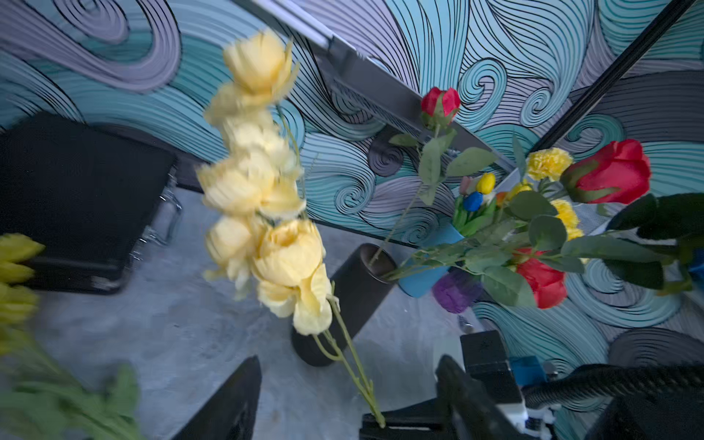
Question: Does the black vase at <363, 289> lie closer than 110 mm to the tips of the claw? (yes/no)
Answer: no

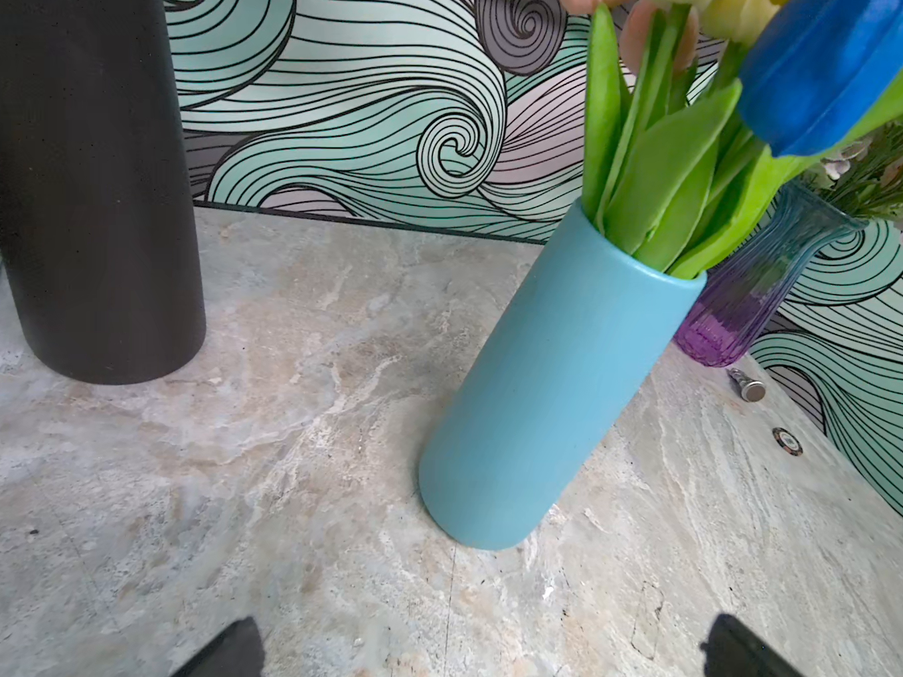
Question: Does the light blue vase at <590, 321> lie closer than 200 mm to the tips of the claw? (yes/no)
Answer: yes

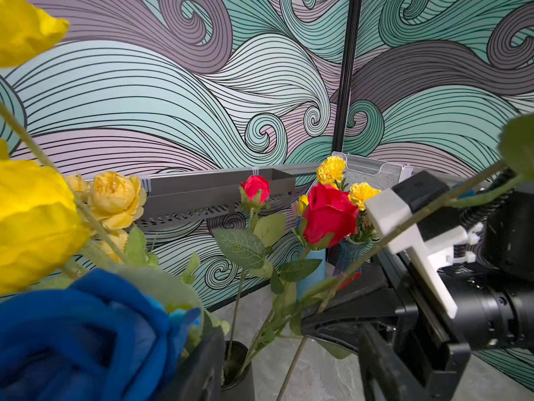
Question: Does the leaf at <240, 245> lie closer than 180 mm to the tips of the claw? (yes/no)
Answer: yes

